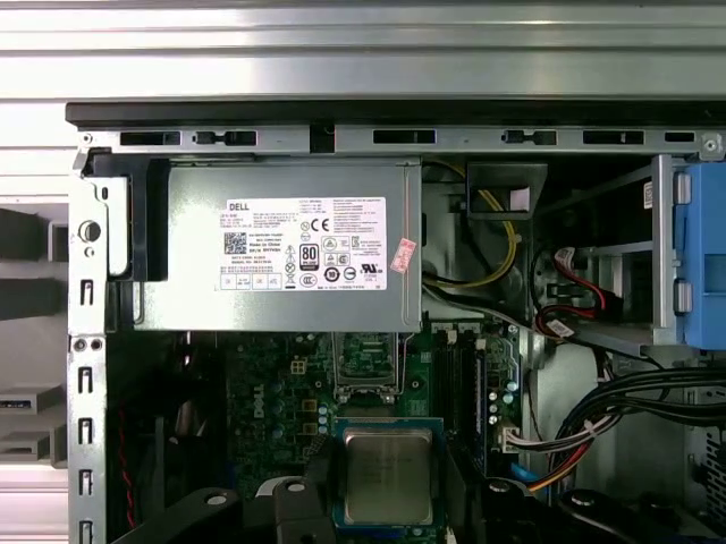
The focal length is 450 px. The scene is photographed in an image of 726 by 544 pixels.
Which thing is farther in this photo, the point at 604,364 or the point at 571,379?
the point at 571,379

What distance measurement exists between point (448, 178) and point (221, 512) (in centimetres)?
30.3

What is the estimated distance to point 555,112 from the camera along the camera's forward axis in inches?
7.55

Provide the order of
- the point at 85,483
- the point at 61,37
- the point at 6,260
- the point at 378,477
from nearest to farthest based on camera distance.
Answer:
the point at 378,477 → the point at 85,483 → the point at 6,260 → the point at 61,37

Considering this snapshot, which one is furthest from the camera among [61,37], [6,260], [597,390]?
[61,37]

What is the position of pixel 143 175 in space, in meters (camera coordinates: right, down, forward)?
(-0.097, -0.045, 0.196)

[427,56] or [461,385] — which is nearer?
[461,385]

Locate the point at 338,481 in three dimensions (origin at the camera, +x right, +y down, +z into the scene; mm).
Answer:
(-8, 68, 149)

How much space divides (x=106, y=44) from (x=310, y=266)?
1.021 feet

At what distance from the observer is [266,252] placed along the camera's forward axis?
0.676ft

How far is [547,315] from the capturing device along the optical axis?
0.324m

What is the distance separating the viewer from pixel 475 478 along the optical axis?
119mm

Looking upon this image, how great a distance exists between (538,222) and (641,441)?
7.79 inches

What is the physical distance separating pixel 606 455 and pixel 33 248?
1.611 feet

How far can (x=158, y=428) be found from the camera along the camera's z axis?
0.206 metres

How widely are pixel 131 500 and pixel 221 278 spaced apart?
0.108 metres

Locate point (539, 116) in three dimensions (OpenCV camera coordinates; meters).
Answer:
(0.076, -0.070, 0.192)

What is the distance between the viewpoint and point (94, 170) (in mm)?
195

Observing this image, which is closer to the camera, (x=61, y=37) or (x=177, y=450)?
(x=177, y=450)

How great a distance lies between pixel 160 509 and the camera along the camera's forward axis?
20.5 cm

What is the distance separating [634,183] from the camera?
0.226 metres

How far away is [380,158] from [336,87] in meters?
0.193

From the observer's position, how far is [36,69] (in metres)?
0.368
